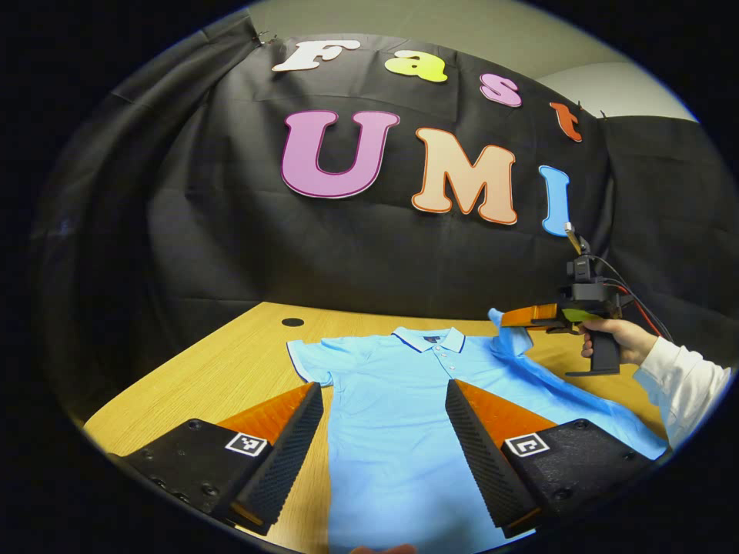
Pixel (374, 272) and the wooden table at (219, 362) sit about 44.5 cm from each other.
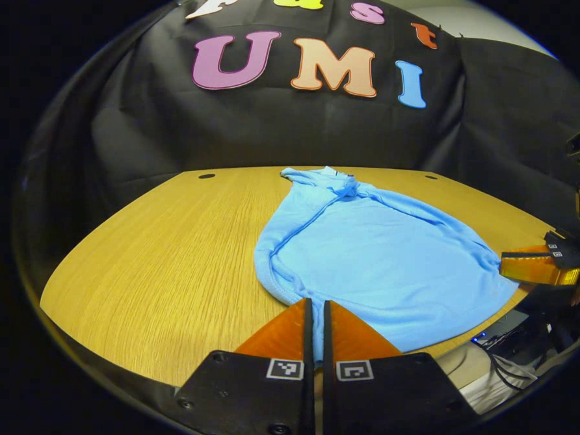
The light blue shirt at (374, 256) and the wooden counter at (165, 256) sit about 24.7 cm from each other.
